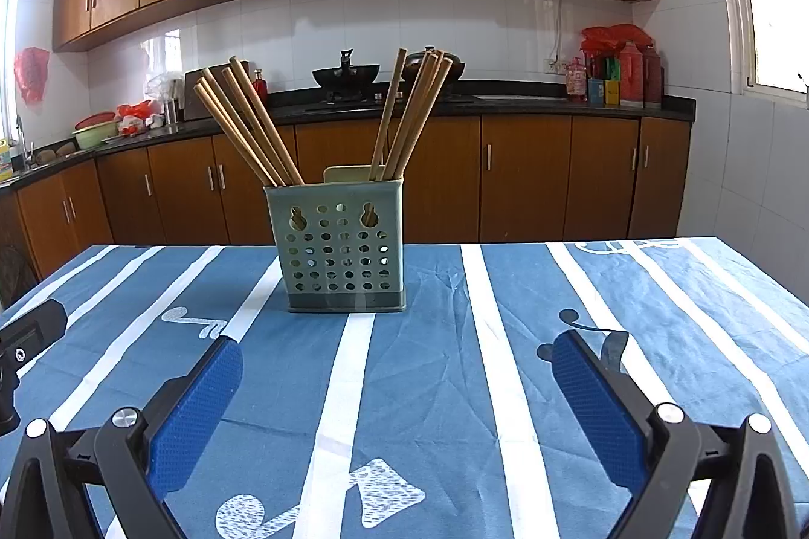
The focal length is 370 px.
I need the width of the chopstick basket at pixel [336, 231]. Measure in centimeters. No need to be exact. roughly 13 cm
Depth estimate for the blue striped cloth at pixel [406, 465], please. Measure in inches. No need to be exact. The blue striped cloth at pixel [406, 465] sits about 9 in away.
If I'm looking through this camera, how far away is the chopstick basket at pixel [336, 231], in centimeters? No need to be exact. Its depth is about 36 cm.
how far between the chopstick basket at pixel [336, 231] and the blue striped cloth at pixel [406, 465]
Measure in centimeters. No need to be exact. Around 22 cm, point to point.
